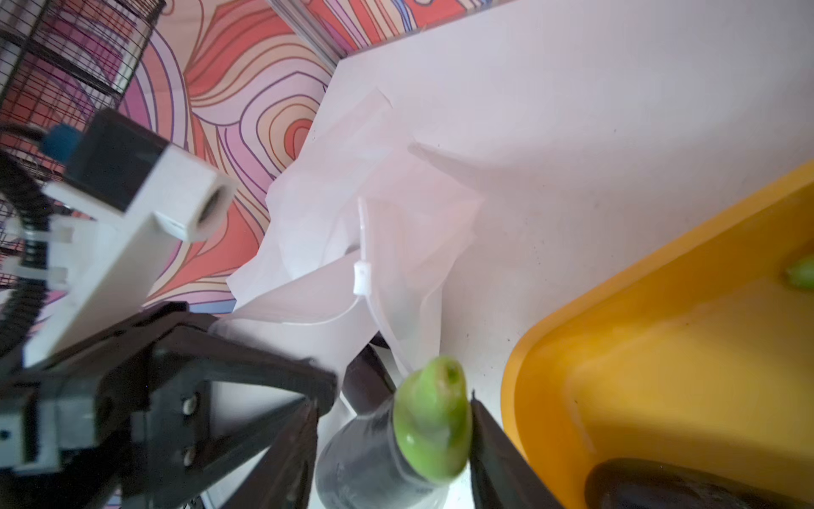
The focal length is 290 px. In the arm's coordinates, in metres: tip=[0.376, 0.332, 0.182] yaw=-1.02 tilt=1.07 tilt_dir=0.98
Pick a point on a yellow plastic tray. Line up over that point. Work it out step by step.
Yellow plastic tray: pixel (668, 370)
Where the gripper would land: (526, 411)
Error right in the image ≈ 0.088 m
Error up in the image ≈ 0.022 m
Image right, in the arm's axes = (cos(yaw), sin(yaw)) = (cos(-1.02), sin(-1.02)) = (0.523, -0.852)
Image up, in the arm's axes = (-sin(yaw), cos(yaw)) = (0.852, 0.523)
Move = error right × image right + error up × image up = 0.088 × (0.523, -0.852) + 0.022 × (0.852, 0.523) = (0.065, -0.063) m
Goal = tip + move = (0.376, 0.332) + (0.065, -0.063) = (0.441, 0.269) m
Length of the move = √(0.065² + (-0.063)²) = 0.091 m
Already lined up (within 0.02 m)? 0.091 ≥ 0.02, so no
